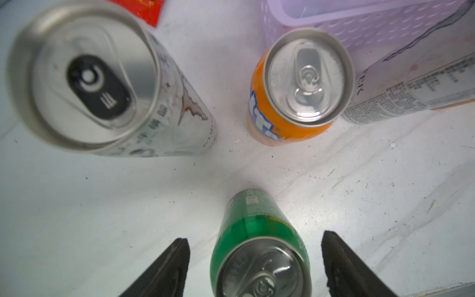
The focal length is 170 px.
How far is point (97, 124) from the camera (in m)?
0.060
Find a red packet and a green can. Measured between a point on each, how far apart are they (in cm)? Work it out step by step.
Red packet: at (144, 11), depth ≈ 18.9 cm
Green can: at (259, 258), depth ≈ 8.9 cm
Difference in the image plane ≈ 23.5 cm
Depth difference = 18.9 - 8.9 = 10.0 cm
Straight-line distance = √(difference in the image plane² + depth difference²) = √(23.5² + 10.0²) = 25.5 cm
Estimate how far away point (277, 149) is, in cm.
20.5
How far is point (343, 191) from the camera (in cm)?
21.0
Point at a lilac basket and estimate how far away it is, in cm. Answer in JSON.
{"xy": [365, 23], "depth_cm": 14.2}
